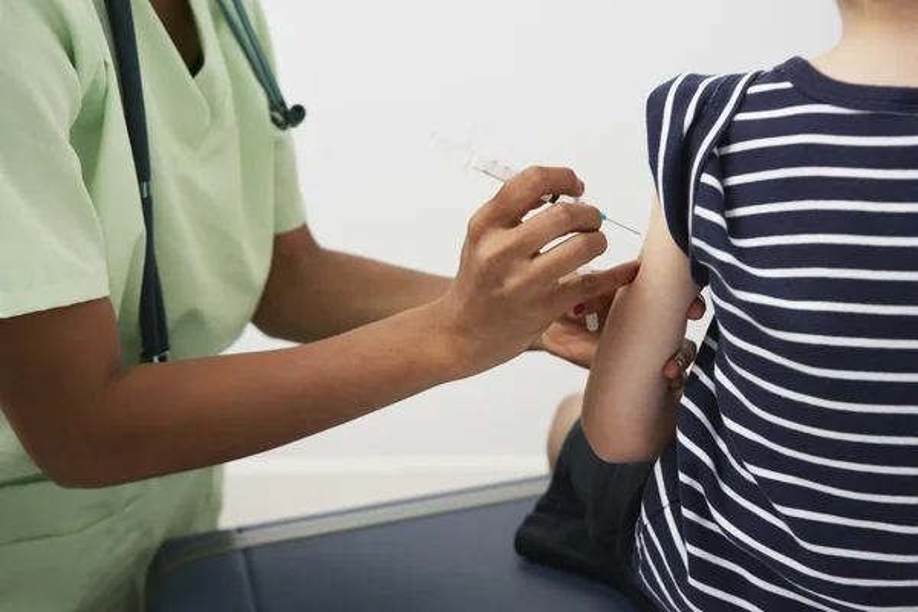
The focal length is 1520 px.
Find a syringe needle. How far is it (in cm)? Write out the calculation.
Position in the image: (504, 173)
Edges: (432, 138), (640, 234)
Size in pixels = √((640 − 432)² + (234 − 138)²) = 229 px
True size ≈ 13.5 cm
Distance = focal length × true size / size in pixels = 1520 × 13.5 / 229 = 89.6 cm
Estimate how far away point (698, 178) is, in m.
0.776
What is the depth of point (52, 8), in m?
0.814
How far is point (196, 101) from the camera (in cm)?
96.2
